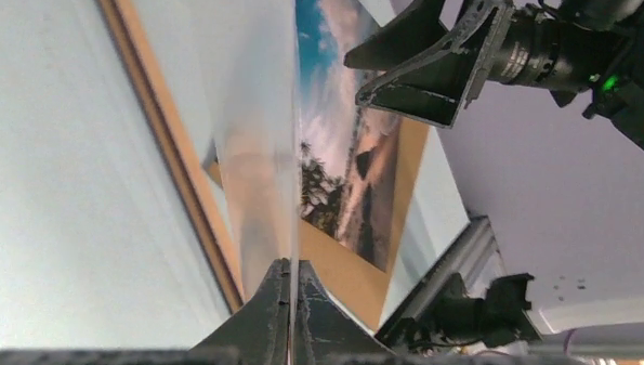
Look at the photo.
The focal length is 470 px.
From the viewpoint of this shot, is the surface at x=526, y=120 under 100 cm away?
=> Yes
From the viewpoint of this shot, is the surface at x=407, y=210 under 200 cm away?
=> Yes
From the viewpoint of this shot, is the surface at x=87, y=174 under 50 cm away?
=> Yes
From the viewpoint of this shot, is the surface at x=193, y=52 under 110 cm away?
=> Yes
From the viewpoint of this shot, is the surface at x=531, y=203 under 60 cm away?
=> No
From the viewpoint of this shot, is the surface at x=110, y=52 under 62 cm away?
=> Yes
